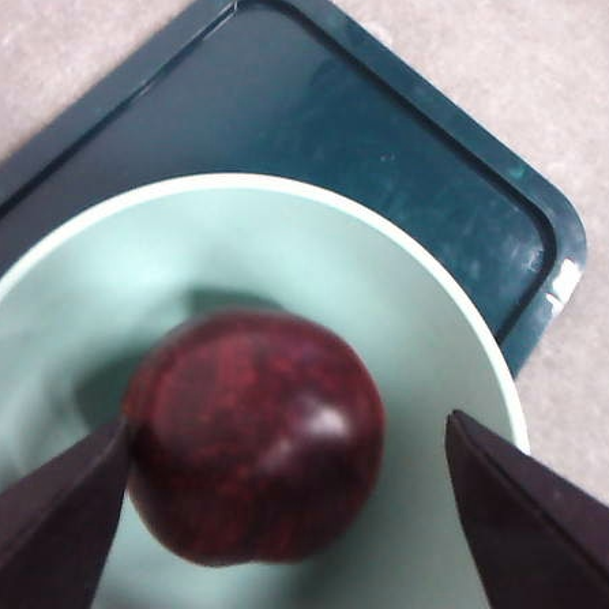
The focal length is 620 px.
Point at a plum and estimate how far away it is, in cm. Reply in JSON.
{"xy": [252, 433], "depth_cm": 11.9}
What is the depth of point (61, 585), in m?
0.094
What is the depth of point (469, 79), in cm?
23.8
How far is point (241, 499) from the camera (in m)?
0.118
